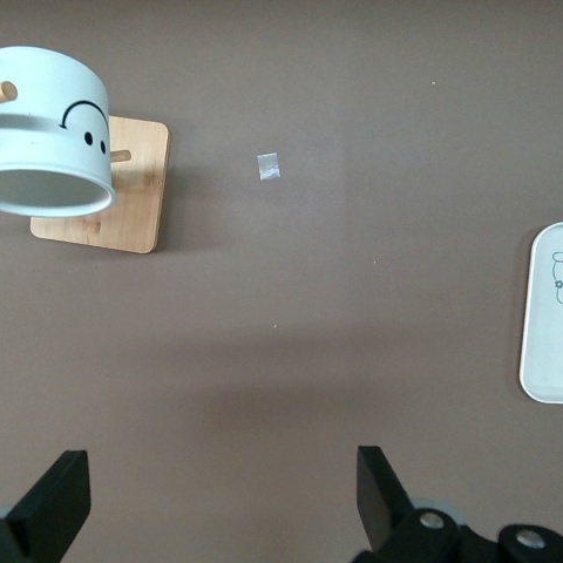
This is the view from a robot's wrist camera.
> Is the gripper's horizontal pixel coordinate larger or smaller than the white cup's, when x is measured from the left edge of the camera image?
larger
> If a printed copy of the photo were rotated by 180 degrees once, where would the white cup be, right or left?
right
> From which side should air be blown at the wooden block seen at (127,228) to move it toward the photo's middle, left or right?
left
> Which direction, right or left, in the camera's frame, would you tell someone to slide the gripper so it sits level with the wooden block seen at (127,228) side to side?
left
> Towing the wooden block seen at (127,228) and the white cup away from the lens together, is the wooden block seen at (127,228) the trailing one?
no
